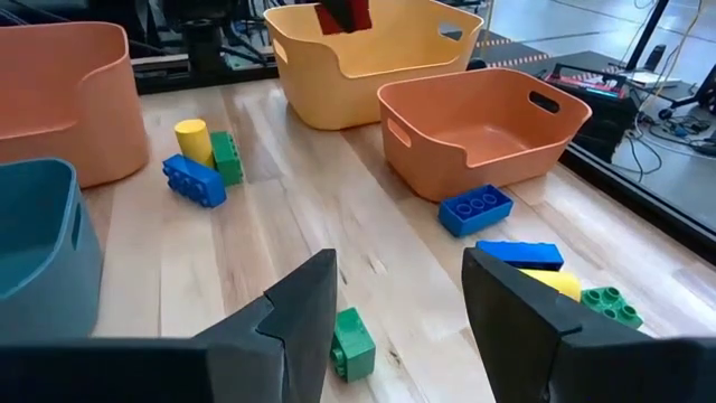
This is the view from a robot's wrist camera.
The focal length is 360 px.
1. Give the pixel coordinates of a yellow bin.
<369, 56>
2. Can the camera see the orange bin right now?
Yes
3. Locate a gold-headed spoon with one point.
No gold-headed spoon in this image
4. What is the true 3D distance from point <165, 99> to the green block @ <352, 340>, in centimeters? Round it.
50
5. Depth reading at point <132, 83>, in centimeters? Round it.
36
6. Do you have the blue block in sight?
Yes
